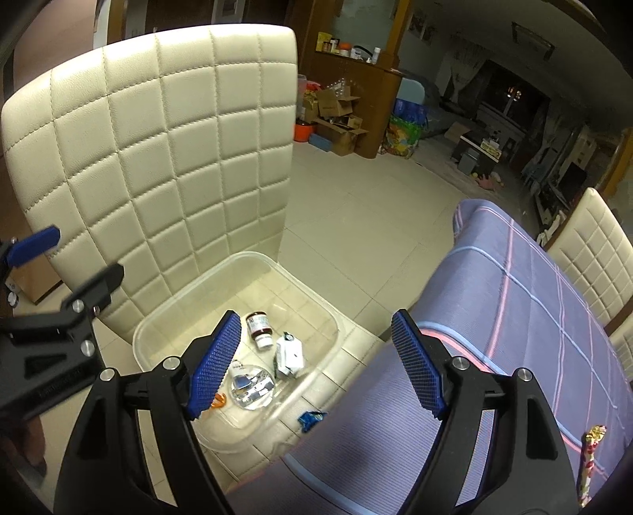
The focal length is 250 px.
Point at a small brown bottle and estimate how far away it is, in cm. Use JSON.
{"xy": [259, 326], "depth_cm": 43.3}
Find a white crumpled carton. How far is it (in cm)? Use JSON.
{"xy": [290, 354], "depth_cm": 35.0}
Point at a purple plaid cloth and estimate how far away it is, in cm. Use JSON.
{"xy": [514, 317], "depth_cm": 22.0}
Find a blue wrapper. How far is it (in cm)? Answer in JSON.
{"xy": [311, 418], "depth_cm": 35.4}
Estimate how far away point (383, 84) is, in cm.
159.0
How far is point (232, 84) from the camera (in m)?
0.230
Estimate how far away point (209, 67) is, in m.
0.198
